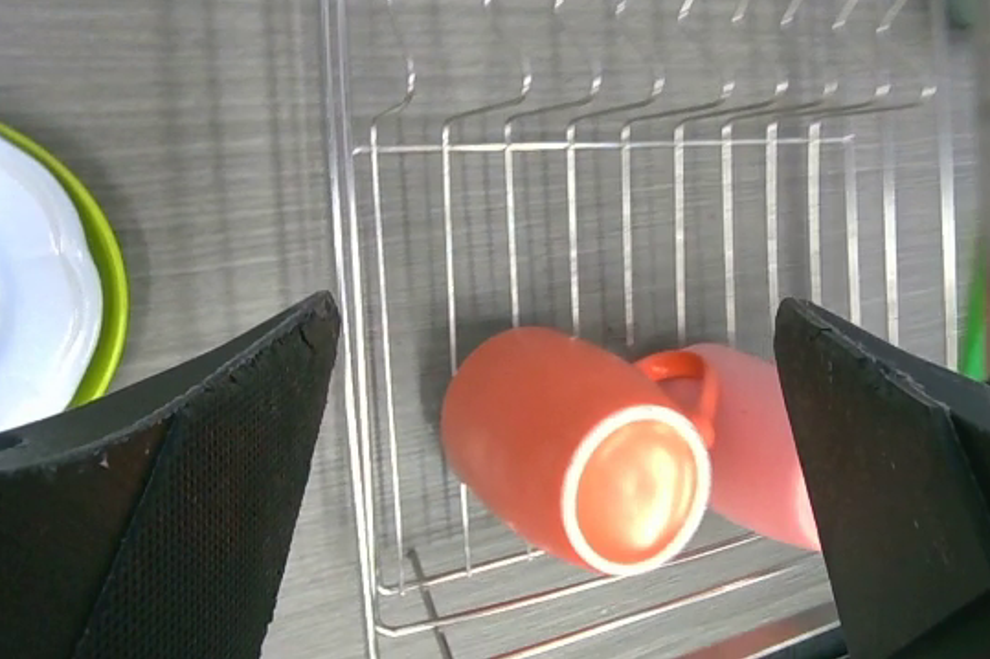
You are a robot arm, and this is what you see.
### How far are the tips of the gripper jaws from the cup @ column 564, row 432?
10.1 cm, roughly.

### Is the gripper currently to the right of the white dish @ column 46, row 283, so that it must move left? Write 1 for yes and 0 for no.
1

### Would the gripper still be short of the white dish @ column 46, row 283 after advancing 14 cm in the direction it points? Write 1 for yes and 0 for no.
0

